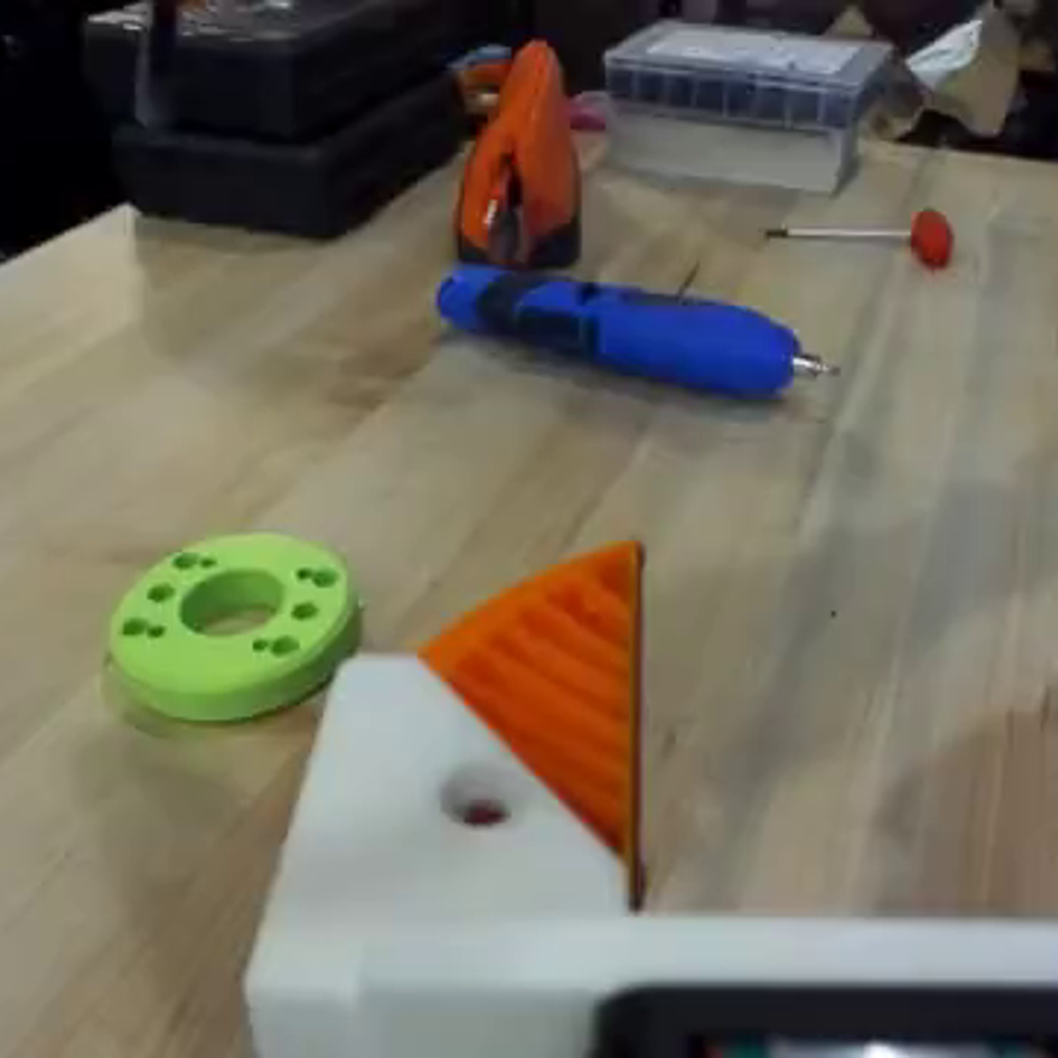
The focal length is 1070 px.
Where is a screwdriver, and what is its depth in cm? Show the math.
Location: (697, 342)
Edge pixels: (438, 292), (836, 372)
Span in the image = √((836 - 438)² + (372 - 292)²) = 406 px
Real span ≈ 22.6 cm
Depth = focal length · real span / span in the image = 1070 · 22.6 / 406 = 59.6 cm
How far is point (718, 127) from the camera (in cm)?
81.2
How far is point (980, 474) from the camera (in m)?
0.52
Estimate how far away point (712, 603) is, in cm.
43.6
